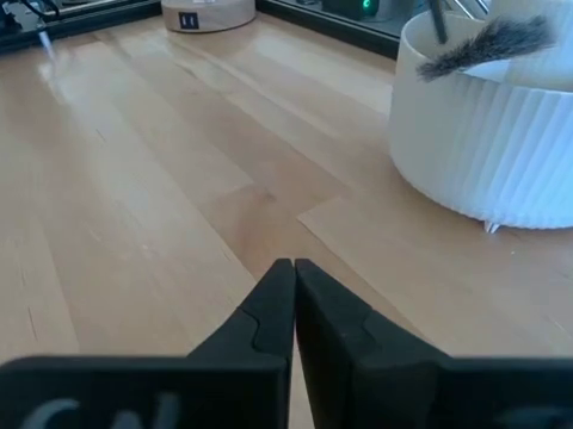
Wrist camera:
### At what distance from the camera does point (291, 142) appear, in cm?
26.8 centimetres

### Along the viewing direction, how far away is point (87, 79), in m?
0.343 metres

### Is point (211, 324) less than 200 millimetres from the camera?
Yes

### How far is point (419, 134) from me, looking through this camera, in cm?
19.6 centimetres

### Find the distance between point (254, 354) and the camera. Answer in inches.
2.3 inches

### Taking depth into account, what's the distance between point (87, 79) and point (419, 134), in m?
0.300 metres

